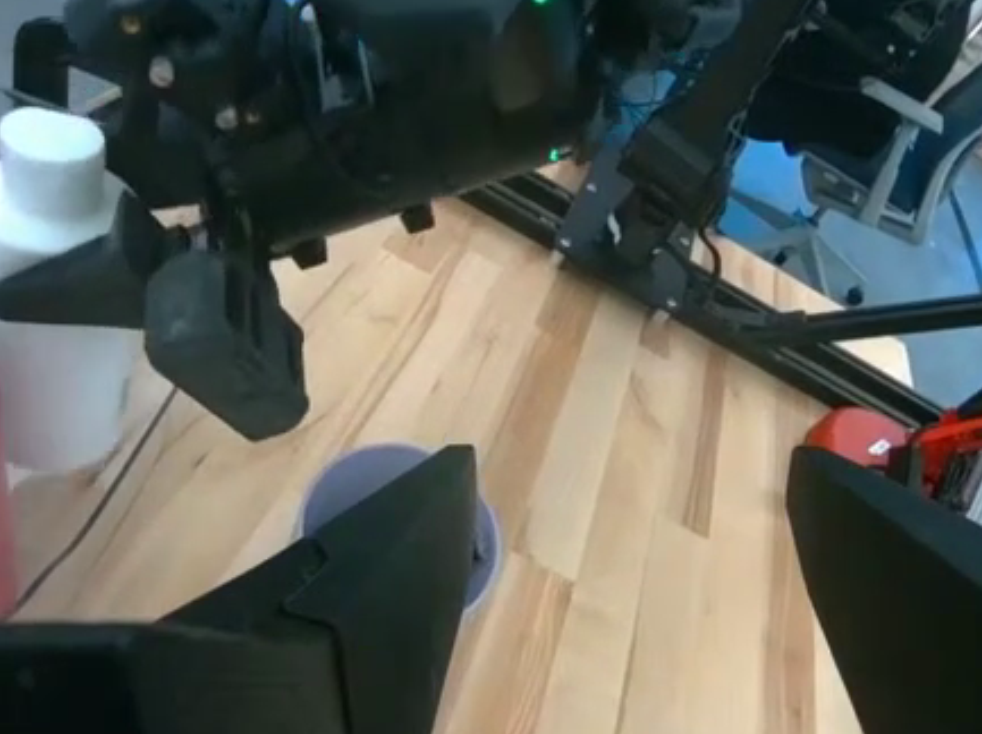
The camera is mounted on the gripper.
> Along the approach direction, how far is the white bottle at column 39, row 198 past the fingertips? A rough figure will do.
Approximately 5 in.
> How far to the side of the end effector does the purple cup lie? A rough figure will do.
4 in left.
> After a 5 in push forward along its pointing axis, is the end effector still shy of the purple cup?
Yes.
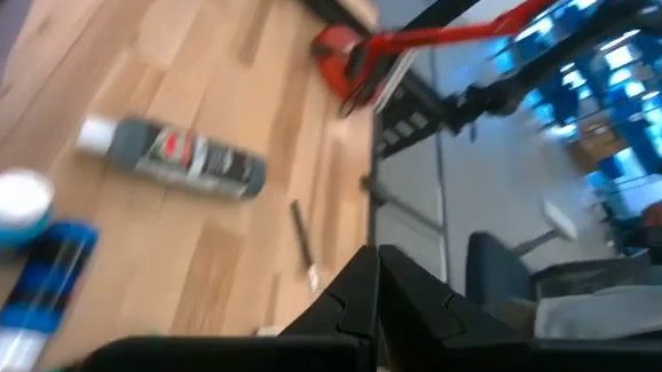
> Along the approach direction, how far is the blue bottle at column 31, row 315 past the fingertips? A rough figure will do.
Approximately 4 in.
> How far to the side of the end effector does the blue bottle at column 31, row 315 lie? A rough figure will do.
8 in left.
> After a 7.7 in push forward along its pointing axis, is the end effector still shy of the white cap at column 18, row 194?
No.
